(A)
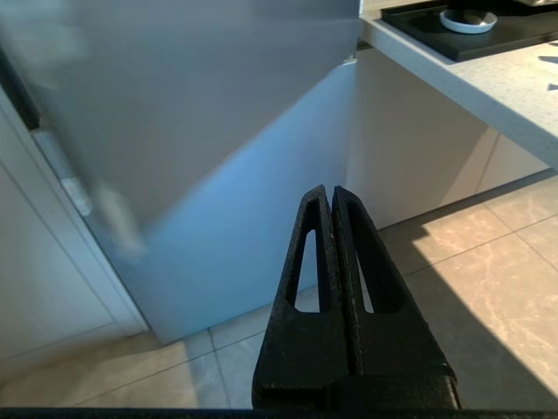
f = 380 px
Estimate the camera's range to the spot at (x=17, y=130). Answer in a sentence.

The distance from the camera to the spot at (x=17, y=130) is 28.7 inches.

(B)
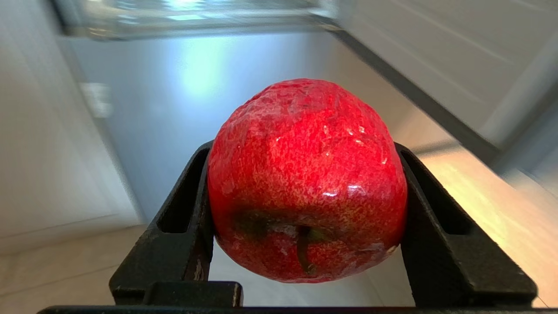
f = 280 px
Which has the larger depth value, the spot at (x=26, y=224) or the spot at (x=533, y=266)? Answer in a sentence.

As for the spot at (x=26, y=224) and the spot at (x=533, y=266), the farther away is the spot at (x=533, y=266).

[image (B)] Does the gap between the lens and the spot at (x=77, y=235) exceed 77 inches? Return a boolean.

False

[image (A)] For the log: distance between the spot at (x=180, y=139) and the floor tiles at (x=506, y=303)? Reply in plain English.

Straight-line distance, the spot at (x=180, y=139) to the floor tiles at (x=506, y=303): 44.3 inches.

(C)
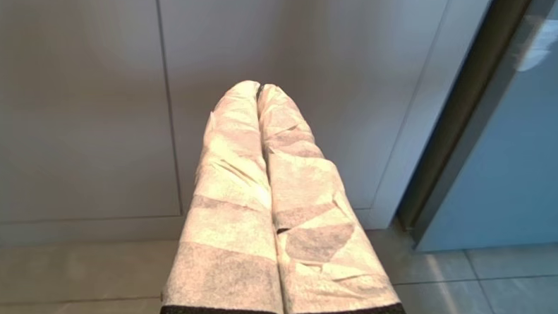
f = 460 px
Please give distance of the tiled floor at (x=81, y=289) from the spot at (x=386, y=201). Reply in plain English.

Straight-line distance, the tiled floor at (x=81, y=289) to the spot at (x=386, y=201): 29.7 inches.

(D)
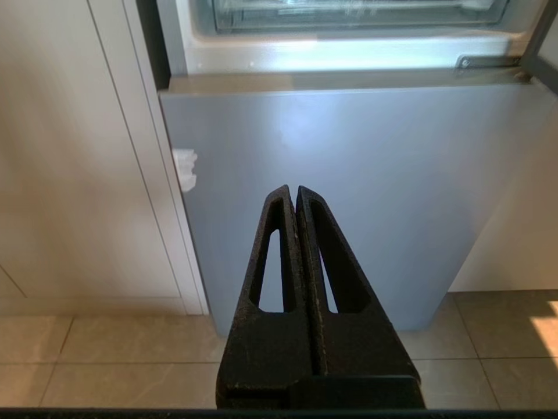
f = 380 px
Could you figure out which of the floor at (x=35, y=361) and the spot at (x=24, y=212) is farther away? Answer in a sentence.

Of the floor at (x=35, y=361) and the spot at (x=24, y=212), the one sitting further away is the floor at (x=35, y=361).

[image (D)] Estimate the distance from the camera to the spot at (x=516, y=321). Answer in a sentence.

The spot at (x=516, y=321) lies at roughly 45.7 inches from the camera.

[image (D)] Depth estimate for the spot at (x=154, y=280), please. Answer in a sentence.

In camera coordinates, the spot at (x=154, y=280) has a depth of 41.1 inches.

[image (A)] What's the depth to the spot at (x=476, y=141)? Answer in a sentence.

Measured from the camera, the spot at (x=476, y=141) is 48.3 inches away.

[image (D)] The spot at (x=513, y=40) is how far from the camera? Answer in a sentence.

The spot at (x=513, y=40) lies at roughly 24.1 inches from the camera.

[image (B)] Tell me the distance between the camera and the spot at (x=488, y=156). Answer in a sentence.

The distance from the camera to the spot at (x=488, y=156) is 14.4 inches.

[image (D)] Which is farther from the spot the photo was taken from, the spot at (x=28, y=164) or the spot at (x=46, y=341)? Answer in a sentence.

Seen from the camera, of the spot at (x=28, y=164) and the spot at (x=46, y=341) the further one is the spot at (x=46, y=341).

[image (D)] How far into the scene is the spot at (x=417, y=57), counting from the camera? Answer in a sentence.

From where the picture was taken, the spot at (x=417, y=57) is about 24.3 inches away.

